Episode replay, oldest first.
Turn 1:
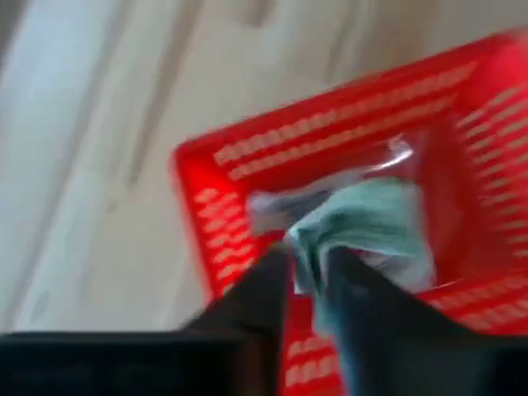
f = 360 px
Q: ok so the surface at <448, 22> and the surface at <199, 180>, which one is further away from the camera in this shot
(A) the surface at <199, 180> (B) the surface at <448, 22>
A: B
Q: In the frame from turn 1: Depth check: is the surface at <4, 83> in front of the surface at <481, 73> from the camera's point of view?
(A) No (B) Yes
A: A
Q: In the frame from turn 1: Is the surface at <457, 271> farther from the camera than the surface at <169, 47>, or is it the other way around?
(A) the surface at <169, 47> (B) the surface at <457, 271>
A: A
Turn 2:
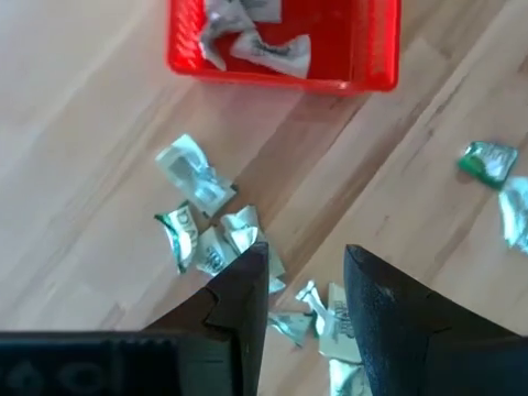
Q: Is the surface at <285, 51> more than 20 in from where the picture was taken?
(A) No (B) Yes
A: A
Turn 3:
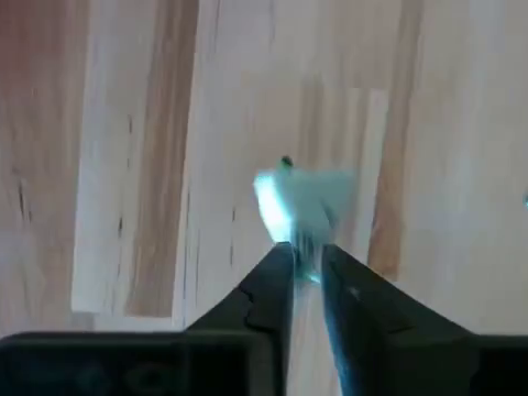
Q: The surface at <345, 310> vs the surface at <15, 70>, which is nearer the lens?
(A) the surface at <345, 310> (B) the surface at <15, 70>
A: A
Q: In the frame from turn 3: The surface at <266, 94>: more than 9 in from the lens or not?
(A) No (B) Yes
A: A
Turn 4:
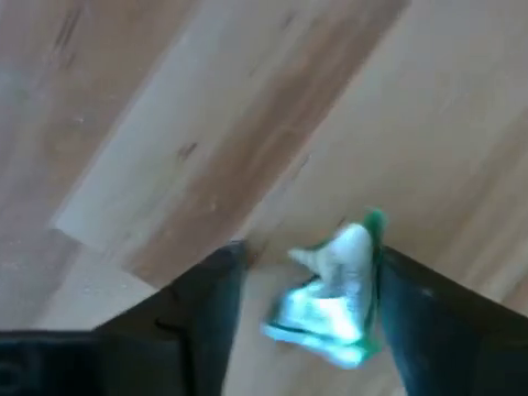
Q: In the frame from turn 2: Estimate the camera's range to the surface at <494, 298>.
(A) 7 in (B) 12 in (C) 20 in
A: B
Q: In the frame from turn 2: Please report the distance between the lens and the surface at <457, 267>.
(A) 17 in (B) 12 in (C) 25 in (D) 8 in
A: B
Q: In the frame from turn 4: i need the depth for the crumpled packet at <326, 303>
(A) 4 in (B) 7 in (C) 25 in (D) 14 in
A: A
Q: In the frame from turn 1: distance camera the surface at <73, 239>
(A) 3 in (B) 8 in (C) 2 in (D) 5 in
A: B
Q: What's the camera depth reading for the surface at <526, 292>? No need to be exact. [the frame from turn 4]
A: 5 in.
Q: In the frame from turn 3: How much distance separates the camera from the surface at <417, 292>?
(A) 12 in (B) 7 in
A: B
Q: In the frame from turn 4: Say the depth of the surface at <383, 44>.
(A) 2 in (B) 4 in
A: B
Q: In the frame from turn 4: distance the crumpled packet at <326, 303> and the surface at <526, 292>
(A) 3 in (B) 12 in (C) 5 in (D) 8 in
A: A
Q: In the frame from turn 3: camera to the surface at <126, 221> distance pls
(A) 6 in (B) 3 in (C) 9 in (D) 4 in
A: A
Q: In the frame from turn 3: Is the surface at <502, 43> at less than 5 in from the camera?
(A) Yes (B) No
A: B
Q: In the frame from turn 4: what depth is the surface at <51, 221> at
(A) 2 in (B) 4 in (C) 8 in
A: B
